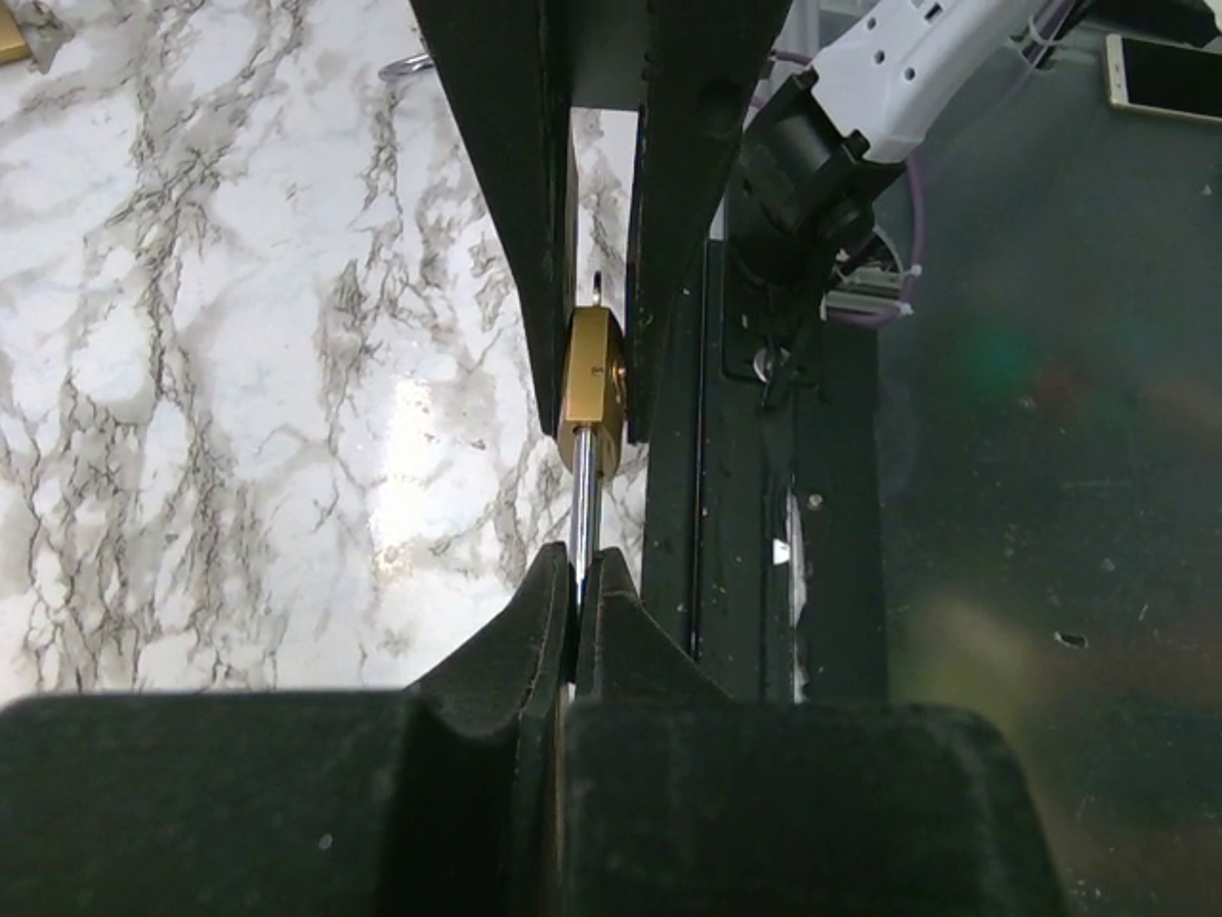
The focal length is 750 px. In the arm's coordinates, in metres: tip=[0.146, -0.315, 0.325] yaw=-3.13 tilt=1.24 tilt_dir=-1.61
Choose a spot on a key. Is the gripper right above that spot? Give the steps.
Key: pixel (577, 505)
Spot straight below the gripper: (584, 561)
Error right in the picture ≈ -0.003 m
Error up in the picture ≈ 0.008 m
Picture right, in the arm's axes = (cos(yaw), sin(yaw)) = (cos(-3.13), sin(-3.13)) = (-1.000, -0.012)
Picture up, in the arm's axes = (-sin(yaw), cos(yaw)) = (0.012, -1.000)
Move = error right × picture right + error up × picture up = -0.003 × (-1.000, -0.012) + 0.008 × (0.012, -1.000) = (0.003, -0.008) m
New position = tip + move = (0.146, -0.315) + (0.003, -0.008) = (0.149, -0.323) m
Length of the move = √(0.003² + (-0.008)²) = 0.009 m
Lined up (within 0.02 m)? 0.009 < 0.02, so yes
